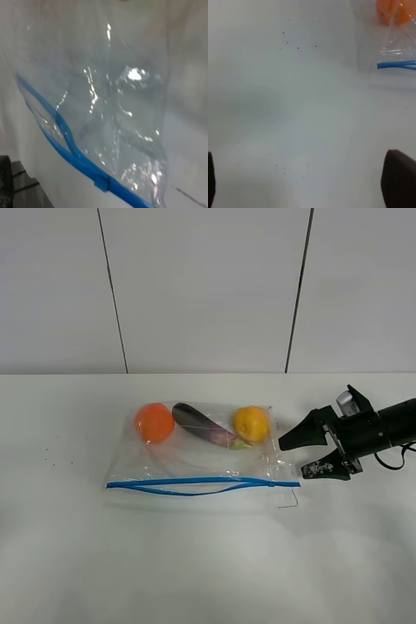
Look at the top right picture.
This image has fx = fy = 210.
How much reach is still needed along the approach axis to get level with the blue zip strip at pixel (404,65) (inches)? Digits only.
11.6
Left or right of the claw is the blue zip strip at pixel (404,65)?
right
